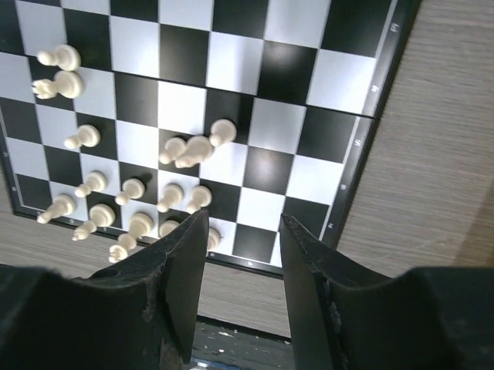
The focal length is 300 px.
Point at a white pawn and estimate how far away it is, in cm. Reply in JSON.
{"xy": [102, 215], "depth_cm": 23.9}
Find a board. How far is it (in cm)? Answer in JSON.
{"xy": [299, 71], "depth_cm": 17.5}
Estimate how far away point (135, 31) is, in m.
0.181
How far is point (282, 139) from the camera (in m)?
0.195
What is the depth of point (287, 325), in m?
0.293
